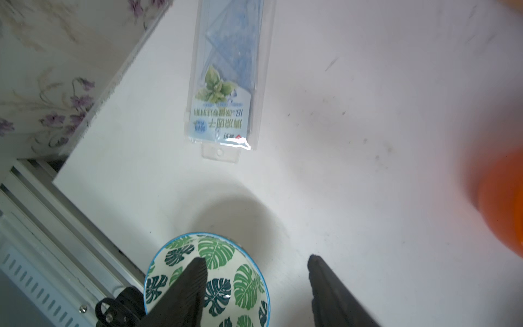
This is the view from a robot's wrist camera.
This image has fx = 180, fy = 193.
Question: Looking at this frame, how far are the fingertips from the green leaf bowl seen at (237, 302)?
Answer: 15 cm.

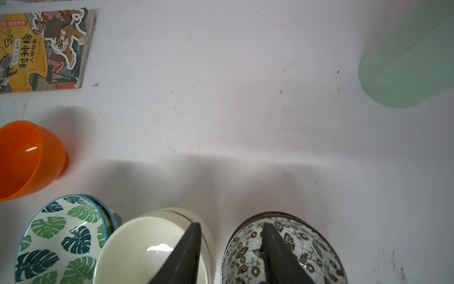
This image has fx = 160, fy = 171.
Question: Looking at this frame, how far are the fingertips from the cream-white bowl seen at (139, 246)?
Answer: 13 cm.

